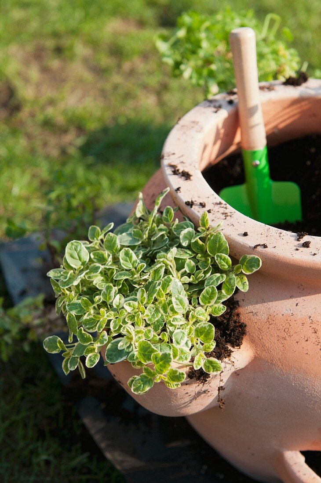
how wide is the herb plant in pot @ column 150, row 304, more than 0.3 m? No
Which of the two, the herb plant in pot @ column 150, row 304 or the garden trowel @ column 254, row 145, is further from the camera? garden trowel
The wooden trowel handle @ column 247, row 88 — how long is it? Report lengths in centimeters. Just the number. 10.4
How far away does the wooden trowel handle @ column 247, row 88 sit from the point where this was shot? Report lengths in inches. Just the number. 25.1
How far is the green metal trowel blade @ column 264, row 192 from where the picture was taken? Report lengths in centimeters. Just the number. 70.4
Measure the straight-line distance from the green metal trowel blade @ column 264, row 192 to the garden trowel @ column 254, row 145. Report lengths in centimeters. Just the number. 5.4
